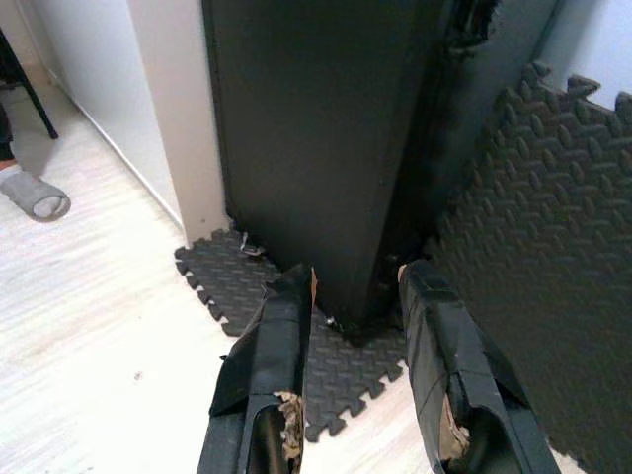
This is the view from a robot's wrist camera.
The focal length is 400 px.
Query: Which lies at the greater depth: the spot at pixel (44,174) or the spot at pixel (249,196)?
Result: the spot at pixel (44,174)
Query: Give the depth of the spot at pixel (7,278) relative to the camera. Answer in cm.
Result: 88.4 cm
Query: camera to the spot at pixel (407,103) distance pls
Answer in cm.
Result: 44.7 cm
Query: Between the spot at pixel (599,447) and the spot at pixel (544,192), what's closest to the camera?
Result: the spot at pixel (544,192)
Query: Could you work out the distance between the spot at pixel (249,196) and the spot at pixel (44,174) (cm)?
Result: 65.7 cm
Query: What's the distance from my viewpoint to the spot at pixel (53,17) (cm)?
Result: 98.0 cm
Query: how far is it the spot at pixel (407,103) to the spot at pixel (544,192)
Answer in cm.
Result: 22.9 cm
